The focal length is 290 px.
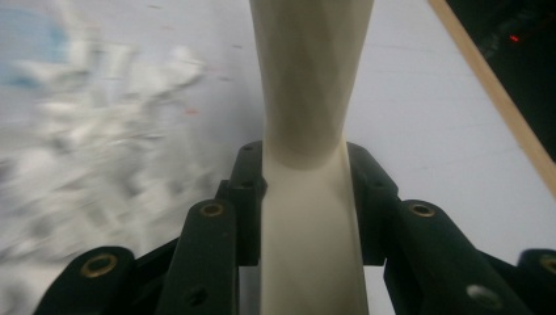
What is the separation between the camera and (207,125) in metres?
0.156

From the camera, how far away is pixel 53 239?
0.108m

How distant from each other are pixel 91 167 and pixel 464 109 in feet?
1.004

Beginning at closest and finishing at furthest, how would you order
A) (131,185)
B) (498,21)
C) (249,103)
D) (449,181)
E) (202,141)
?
(131,185)
(202,141)
(249,103)
(449,181)
(498,21)

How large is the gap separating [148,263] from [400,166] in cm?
18.3

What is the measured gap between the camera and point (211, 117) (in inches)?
6.26

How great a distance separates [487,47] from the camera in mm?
1489

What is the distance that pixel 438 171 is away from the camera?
219 mm

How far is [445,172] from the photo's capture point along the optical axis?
0.725ft

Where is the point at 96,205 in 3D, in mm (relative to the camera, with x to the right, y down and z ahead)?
(-76, 20, 118)

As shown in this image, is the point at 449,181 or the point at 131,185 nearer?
the point at 131,185

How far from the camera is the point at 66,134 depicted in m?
0.125

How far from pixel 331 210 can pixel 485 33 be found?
1842mm

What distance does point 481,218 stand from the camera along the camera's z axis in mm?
216

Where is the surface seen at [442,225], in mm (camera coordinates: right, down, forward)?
(39, 16, 66)

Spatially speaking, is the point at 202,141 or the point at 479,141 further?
the point at 479,141

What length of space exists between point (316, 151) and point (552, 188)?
1.134 feet

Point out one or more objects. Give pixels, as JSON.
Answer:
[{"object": "small brush", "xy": [308, 105]}]
